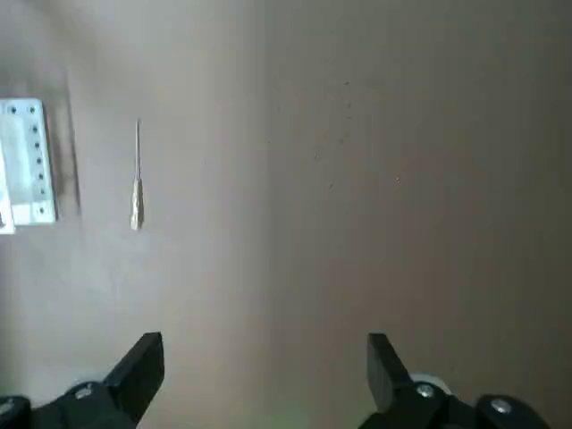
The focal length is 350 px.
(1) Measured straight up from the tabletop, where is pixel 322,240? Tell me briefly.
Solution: It's 0mm up.
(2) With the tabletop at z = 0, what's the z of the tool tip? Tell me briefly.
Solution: The tips are 458mm up.
